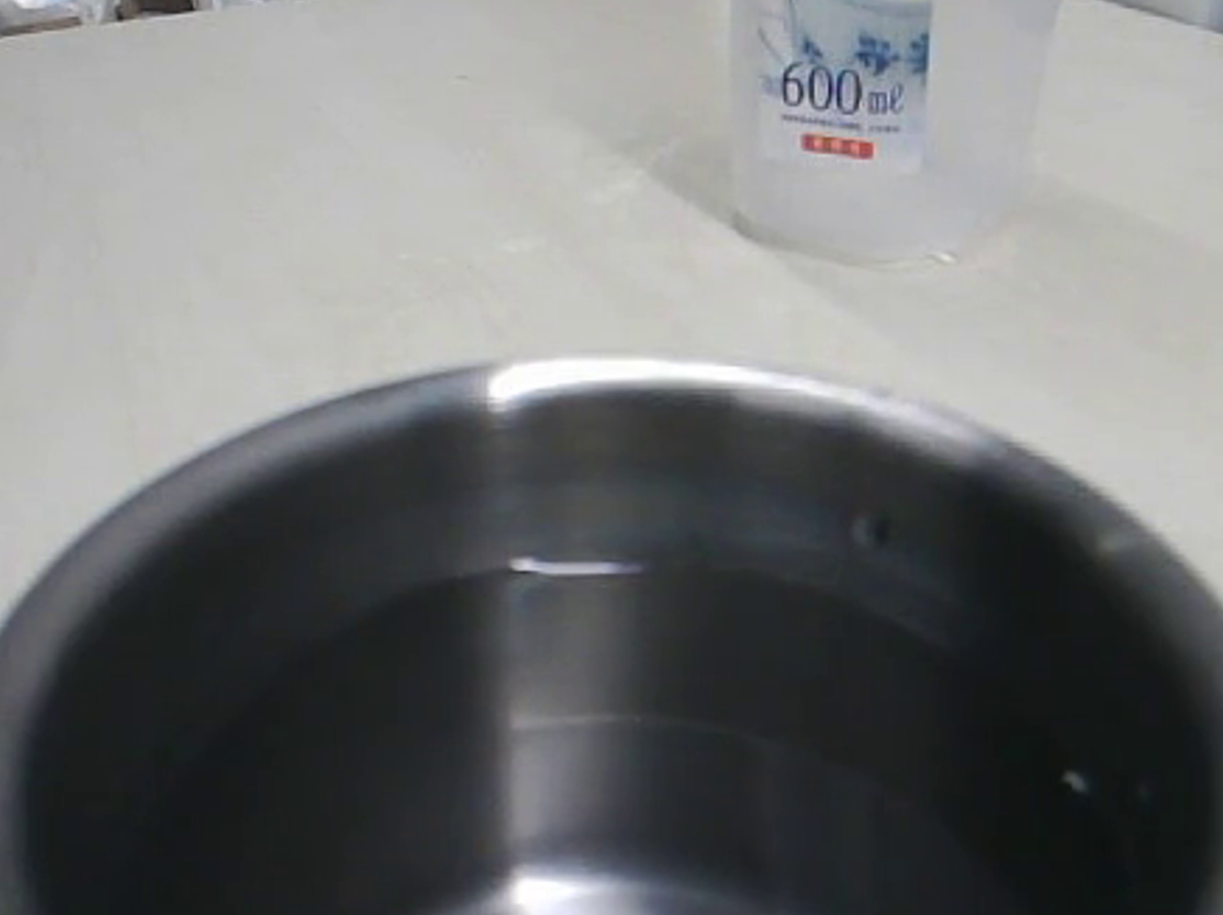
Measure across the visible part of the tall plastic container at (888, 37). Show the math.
Real span ≈ 6.9 cm
Edge pixels: (734, 90), (1036, 90)
Span in pixels = 1036 - 734 = 302 px
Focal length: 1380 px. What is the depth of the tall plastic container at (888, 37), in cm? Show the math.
Depth = focal length × real span / span in pixels = 1380 × 6.9 / 302 = 31.5 cm
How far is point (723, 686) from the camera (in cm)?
13.3
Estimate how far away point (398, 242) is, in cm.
35.5
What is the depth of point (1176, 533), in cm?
24.0
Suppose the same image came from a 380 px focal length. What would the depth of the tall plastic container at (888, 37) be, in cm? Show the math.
Depth = focal length × real span / span in pixels = 380 × 6.9 / 302 = 8.7 cm
